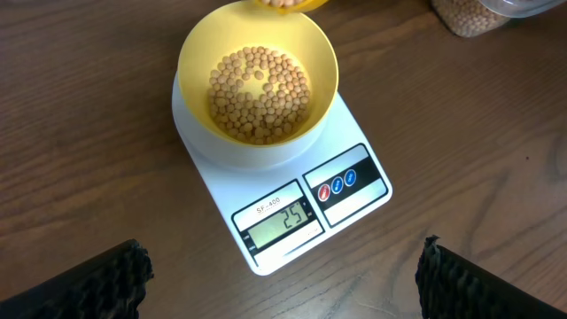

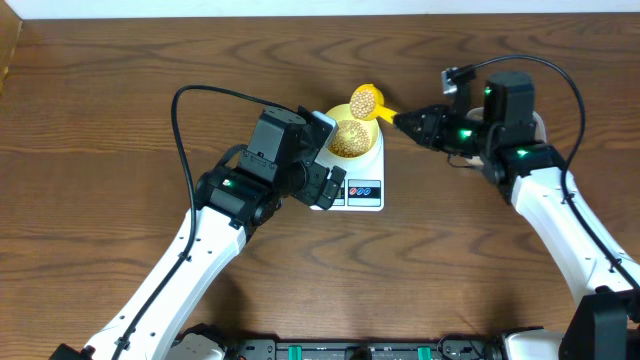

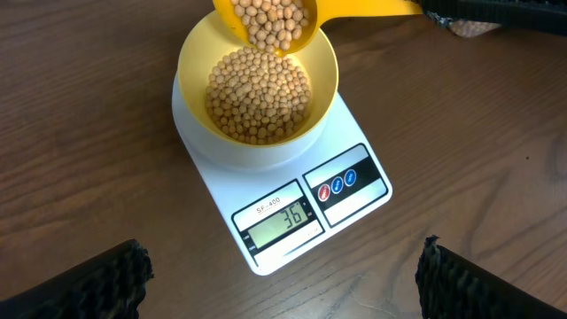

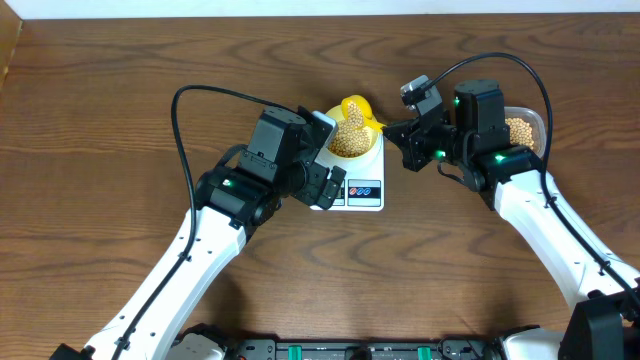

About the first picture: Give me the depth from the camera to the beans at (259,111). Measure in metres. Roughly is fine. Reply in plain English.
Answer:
The beans at (259,111) lie at roughly 0.24 metres from the camera.
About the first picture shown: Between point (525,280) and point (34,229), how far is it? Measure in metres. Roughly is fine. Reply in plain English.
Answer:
A straight line from point (34,229) to point (525,280) would be 0.47 metres long.
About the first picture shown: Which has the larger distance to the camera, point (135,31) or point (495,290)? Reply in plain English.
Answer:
Looking at point (135,31) and point (495,290), the one further back is point (135,31).
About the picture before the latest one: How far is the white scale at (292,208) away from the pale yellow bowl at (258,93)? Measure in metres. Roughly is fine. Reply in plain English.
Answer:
As the crow flies, the white scale at (292,208) to the pale yellow bowl at (258,93) is 0.11 metres.
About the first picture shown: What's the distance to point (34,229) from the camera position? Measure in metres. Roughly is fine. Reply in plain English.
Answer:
Point (34,229) is at a depth of 0.25 metres.
